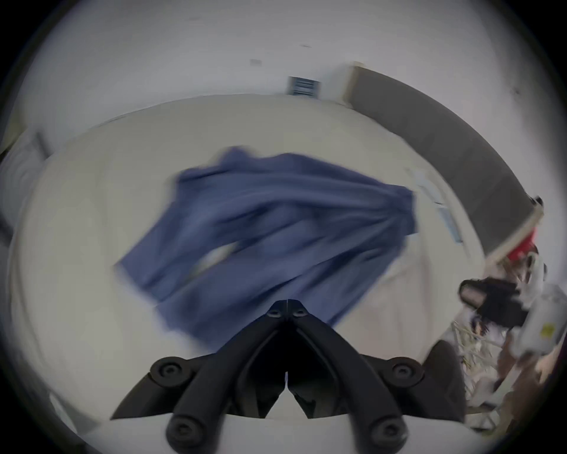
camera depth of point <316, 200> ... 27.5 centimetres
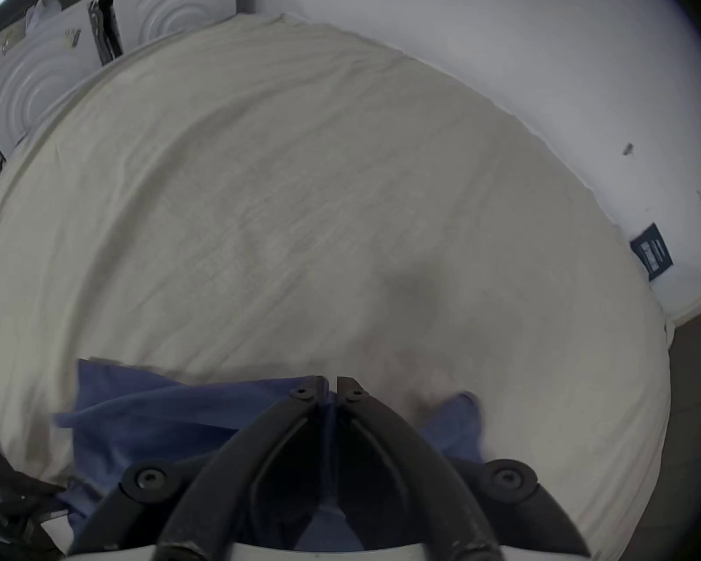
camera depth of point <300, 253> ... 17.6 centimetres
